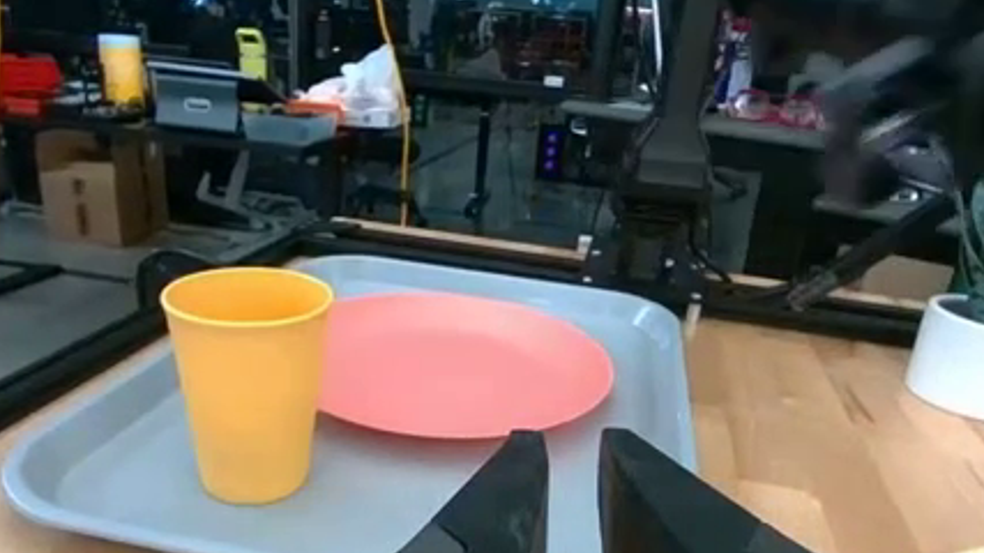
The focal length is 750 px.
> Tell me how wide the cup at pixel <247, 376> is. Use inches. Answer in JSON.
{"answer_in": 2.6}
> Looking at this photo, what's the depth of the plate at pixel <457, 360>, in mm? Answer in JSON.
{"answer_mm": 563}
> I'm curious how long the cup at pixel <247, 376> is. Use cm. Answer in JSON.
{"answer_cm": 12.3}
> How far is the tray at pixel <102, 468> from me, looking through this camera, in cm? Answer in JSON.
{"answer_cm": 40.2}
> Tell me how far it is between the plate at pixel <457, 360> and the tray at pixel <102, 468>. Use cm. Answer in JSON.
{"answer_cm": 25.0}
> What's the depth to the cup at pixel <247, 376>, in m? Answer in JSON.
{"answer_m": 0.352}
